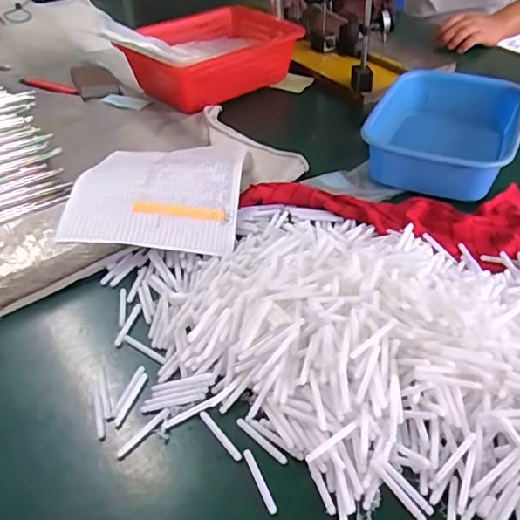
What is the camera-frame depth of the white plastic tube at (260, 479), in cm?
42.9
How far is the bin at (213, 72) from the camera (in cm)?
99.2
